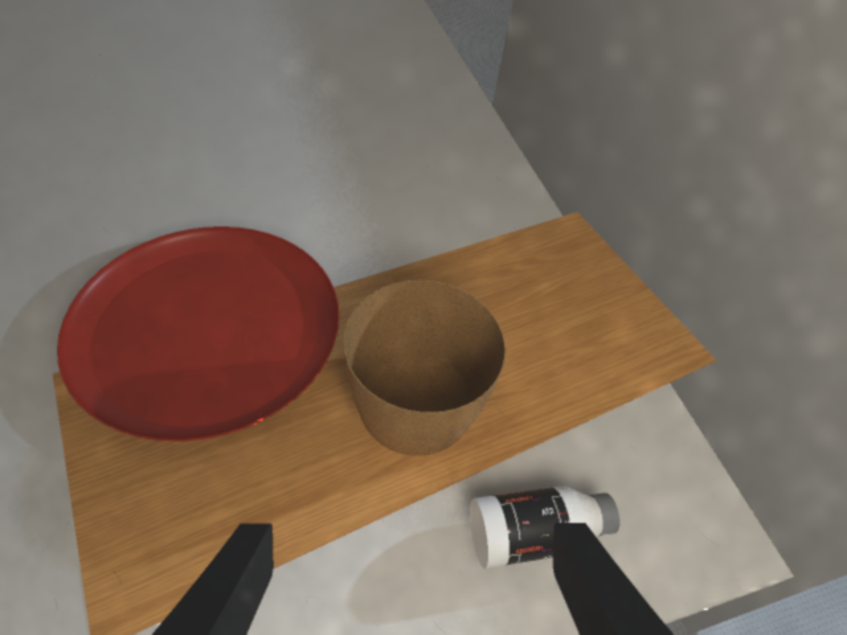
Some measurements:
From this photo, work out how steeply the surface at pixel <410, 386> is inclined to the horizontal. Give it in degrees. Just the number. 0
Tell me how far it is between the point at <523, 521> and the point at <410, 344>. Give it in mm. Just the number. 191
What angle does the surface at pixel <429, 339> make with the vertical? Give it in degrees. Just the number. 9
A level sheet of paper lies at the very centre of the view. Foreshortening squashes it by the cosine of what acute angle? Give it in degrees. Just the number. 38
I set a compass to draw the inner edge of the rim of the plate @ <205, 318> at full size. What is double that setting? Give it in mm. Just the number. 239
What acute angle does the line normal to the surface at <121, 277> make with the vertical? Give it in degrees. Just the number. 30
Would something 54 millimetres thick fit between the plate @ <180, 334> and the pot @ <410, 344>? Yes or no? No
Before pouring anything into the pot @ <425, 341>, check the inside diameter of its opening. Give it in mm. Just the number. 122
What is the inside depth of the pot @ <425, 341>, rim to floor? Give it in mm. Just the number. 92
